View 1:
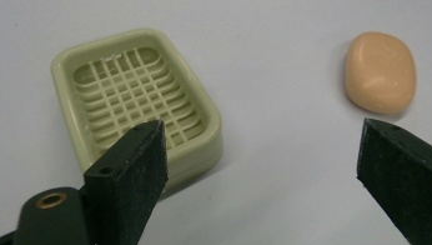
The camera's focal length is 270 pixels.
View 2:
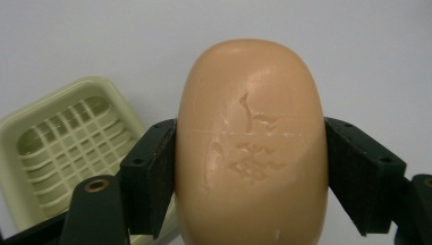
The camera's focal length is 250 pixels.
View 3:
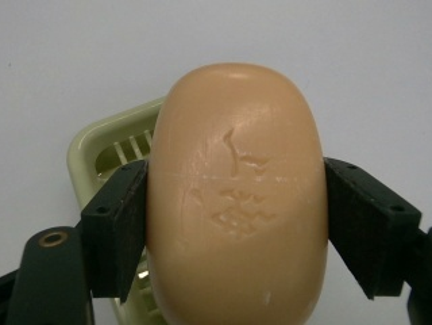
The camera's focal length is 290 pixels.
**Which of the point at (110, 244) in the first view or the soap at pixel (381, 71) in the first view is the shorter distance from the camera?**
The point at (110, 244) in the first view

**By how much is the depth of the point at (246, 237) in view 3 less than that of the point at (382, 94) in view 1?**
12.7 cm

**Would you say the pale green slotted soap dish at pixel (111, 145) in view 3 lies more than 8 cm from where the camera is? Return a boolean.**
True

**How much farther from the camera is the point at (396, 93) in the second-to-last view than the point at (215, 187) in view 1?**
3.6 cm

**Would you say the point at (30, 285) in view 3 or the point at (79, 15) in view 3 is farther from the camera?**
The point at (79, 15) in view 3

